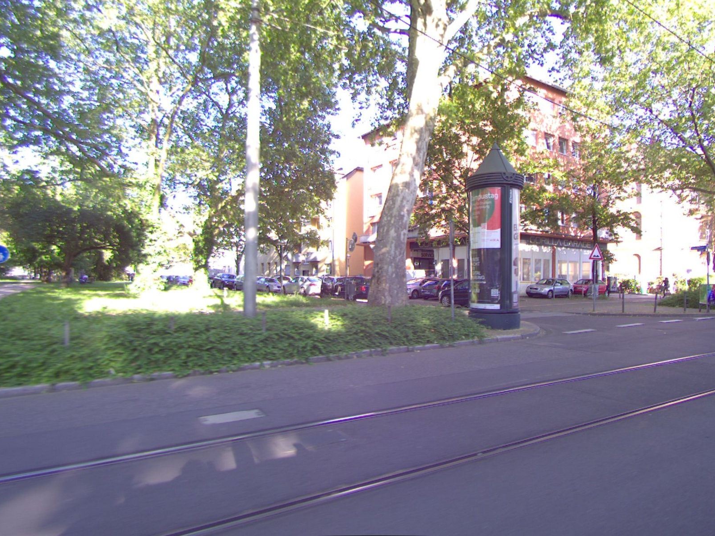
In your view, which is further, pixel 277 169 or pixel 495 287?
pixel 277 169

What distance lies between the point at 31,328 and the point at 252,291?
12.9 feet

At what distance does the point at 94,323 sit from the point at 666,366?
9.76 metres

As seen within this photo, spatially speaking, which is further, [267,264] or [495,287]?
[267,264]

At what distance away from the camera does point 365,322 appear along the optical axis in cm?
982

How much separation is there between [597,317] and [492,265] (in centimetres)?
601

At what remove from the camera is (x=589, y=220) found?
31.5 m

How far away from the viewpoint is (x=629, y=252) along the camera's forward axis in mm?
47229

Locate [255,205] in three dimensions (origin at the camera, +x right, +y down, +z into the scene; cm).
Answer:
(-230, -136, 1010)

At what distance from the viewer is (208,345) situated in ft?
25.6

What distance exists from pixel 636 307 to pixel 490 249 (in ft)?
38.4

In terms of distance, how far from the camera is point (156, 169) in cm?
2839

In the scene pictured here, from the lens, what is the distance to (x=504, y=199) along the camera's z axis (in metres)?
12.6

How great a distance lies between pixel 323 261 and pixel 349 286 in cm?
3378

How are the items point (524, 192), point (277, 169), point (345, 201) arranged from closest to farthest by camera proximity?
point (524, 192) → point (277, 169) → point (345, 201)

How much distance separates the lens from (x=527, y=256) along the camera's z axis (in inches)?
1318

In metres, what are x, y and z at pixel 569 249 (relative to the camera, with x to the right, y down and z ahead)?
(17.85, -1.55, 36.28)

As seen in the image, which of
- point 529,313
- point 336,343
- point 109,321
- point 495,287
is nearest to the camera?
point 109,321

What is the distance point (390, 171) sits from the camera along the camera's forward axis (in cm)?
1266

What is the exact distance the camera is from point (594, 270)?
3147 centimetres

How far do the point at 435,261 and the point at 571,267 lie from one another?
1383 centimetres

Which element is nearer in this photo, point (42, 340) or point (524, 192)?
point (42, 340)

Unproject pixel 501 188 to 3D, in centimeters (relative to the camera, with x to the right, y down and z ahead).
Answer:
(418, -222, 1258)
